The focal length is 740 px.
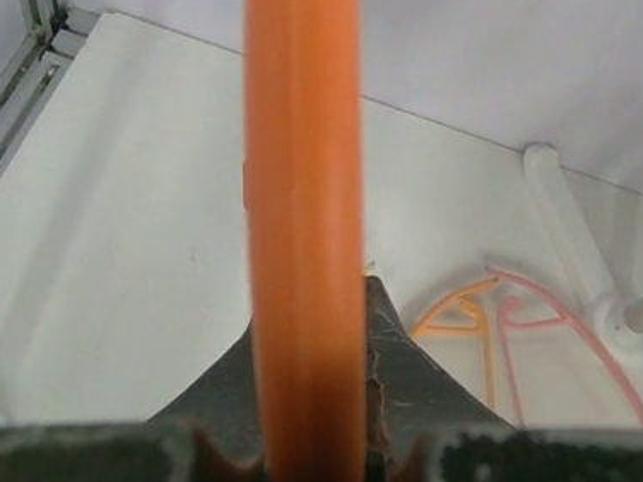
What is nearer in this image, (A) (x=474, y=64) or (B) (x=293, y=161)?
(B) (x=293, y=161)

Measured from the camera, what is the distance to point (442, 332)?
62.1 centimetres

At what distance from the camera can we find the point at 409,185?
0.678 meters

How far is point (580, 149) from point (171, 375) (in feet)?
1.385

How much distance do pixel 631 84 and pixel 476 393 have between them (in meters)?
0.287

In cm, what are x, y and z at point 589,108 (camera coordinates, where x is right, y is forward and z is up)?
(23.6, 63.5, 11.7)

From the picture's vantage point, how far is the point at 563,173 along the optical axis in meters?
0.713

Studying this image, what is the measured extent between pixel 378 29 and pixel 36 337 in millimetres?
375

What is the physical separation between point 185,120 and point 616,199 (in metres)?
0.420

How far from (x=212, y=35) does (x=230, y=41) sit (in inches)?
0.68

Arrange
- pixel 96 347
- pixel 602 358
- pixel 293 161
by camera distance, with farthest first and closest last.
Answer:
1. pixel 602 358
2. pixel 96 347
3. pixel 293 161

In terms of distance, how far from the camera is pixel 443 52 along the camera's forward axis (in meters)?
0.628

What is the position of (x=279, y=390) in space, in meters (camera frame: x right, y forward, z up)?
(-0.003, 0.062, -0.012)

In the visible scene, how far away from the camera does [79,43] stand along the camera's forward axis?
70.9 cm

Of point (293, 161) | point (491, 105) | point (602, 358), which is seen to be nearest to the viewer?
point (293, 161)

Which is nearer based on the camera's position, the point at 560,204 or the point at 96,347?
the point at 96,347

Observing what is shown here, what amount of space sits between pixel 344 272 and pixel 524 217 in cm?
65.1

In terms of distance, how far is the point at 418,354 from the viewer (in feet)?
0.330

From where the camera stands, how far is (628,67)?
58.1cm

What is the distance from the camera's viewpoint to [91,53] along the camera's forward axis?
688mm

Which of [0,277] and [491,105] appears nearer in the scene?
[0,277]

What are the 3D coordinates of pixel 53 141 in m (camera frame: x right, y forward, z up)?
(-0.235, 0.647, 0.088)

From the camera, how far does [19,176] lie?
628mm
